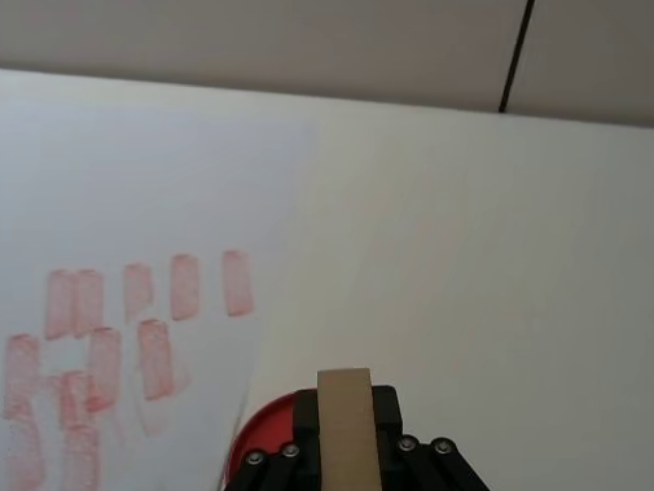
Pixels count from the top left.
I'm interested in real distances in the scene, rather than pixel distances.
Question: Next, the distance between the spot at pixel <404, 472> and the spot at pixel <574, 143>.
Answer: 255 millimetres or so.

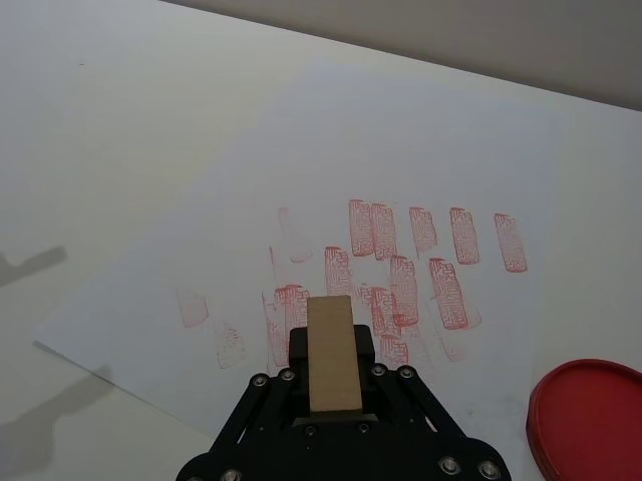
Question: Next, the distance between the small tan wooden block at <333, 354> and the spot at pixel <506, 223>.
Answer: 117 millimetres or so.

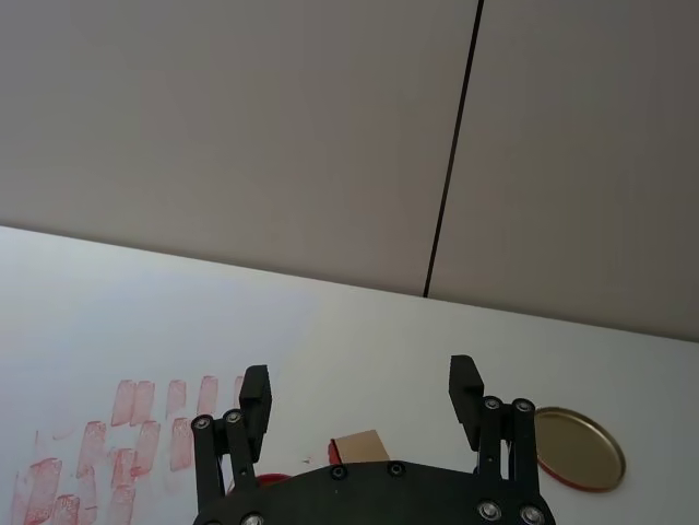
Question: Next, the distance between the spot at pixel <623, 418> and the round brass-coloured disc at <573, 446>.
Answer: 62 millimetres or so.

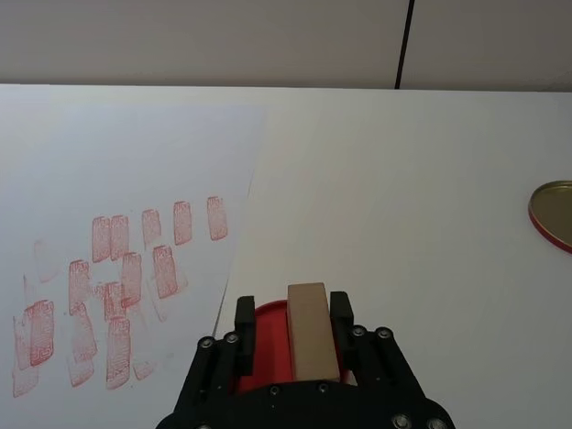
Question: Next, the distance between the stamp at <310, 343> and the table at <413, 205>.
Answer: 144 millimetres or so.

